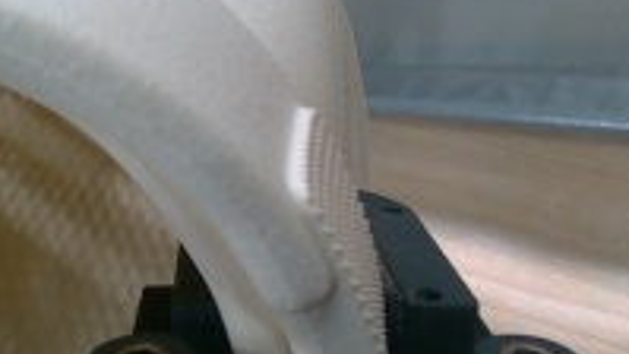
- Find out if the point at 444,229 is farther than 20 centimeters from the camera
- Yes.
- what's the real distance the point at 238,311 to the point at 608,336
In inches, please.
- Around 8.8 inches.
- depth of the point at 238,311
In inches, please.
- Depth: 2.8 inches.
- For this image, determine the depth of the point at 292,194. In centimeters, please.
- Somewhere near 6.3 centimeters.
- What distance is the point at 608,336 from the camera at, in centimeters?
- 25.8 centimeters or so.
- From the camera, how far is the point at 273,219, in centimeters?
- Close to 6.2 centimeters.
